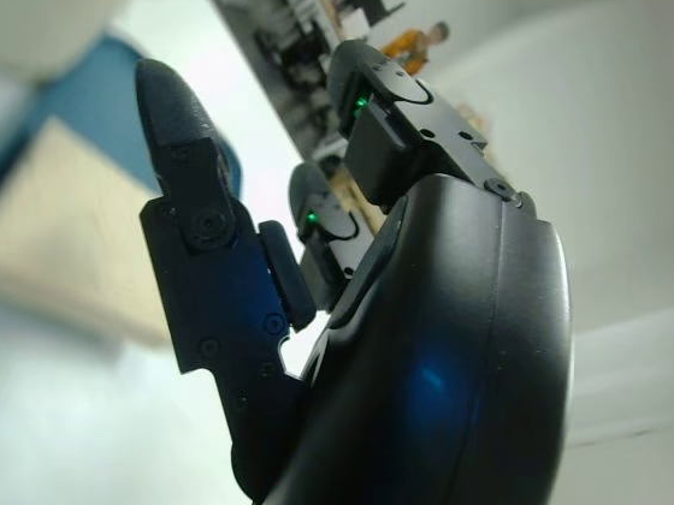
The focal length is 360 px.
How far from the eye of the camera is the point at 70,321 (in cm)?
18.3

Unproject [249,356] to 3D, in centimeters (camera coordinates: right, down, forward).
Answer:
(-1.7, 2.0, 6.8)

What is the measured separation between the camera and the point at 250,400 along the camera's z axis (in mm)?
66

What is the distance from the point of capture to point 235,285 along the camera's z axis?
7.2 cm

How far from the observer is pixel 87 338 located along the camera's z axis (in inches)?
7.43

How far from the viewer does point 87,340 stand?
0.618 ft

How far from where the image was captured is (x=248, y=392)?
6.6 centimetres

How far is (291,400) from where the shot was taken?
2.62 inches

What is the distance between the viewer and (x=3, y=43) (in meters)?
0.172

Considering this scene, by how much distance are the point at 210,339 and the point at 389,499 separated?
41 mm

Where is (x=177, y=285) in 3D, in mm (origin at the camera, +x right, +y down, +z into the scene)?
(-32, 7, 71)

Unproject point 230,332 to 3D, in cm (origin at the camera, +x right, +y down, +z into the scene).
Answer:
(-2.1, 1.6, 6.9)

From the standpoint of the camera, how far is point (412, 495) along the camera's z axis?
0.156 feet

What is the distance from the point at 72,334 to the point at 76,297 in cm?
2.7
